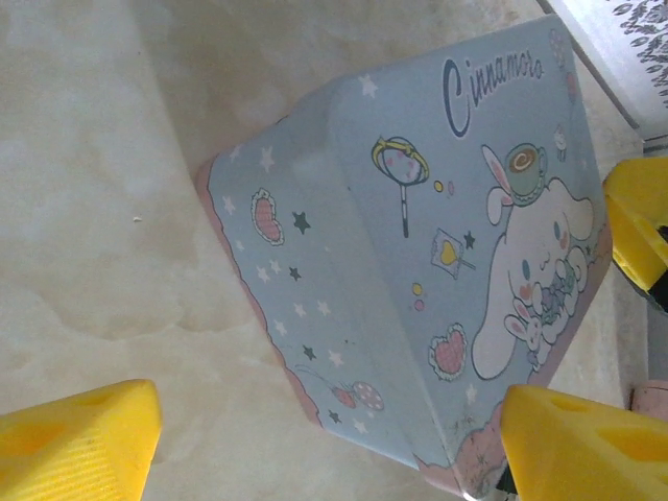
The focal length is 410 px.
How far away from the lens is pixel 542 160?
0.162 meters

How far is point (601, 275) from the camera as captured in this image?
19.1cm

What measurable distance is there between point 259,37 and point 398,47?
0.309 feet

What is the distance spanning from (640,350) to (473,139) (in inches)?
21.20

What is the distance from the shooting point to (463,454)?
11.8 cm

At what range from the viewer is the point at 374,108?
0.329ft

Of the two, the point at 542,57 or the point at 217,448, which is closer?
the point at 217,448

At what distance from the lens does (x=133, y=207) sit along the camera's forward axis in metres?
0.135

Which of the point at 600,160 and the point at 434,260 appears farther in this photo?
the point at 600,160

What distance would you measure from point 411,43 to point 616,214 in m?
0.144

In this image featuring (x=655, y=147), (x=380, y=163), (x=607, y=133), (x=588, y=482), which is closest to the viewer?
(x=588, y=482)

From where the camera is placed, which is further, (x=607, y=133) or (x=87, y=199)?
(x=607, y=133)

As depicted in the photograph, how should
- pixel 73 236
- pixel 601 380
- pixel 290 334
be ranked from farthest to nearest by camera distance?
pixel 601 380
pixel 290 334
pixel 73 236

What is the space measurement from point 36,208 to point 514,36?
0.173 m

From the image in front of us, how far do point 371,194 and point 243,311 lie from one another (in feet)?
0.272

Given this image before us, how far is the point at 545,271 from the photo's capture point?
157 mm

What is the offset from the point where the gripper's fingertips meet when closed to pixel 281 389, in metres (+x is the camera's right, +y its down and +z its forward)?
(-0.022, 0.022, 0.074)

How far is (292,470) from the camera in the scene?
169 millimetres

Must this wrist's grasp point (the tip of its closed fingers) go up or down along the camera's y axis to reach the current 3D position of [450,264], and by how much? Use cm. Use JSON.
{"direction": "up", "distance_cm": 3.1}

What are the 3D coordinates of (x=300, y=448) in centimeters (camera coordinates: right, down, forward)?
(-1.3, 8.3, 17.2)

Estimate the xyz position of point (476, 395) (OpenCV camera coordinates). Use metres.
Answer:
(0.044, 0.044, 0.123)

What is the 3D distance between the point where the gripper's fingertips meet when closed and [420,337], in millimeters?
29

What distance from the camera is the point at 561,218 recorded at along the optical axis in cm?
16.7

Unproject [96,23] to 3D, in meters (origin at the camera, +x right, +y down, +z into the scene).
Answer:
(-0.076, -0.074, 0.131)

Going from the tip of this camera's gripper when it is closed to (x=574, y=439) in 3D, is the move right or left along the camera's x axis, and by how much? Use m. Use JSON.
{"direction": "right", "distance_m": 0.039}

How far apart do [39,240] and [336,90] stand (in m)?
0.096

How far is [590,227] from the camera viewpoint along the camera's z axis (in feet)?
0.606
